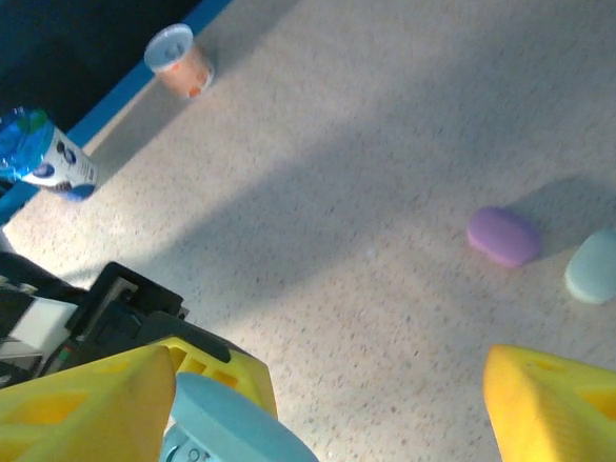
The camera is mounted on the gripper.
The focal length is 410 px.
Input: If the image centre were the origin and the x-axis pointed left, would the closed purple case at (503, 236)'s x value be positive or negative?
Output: negative
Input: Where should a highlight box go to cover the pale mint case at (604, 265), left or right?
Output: right
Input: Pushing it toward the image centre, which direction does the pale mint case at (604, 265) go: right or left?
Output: left
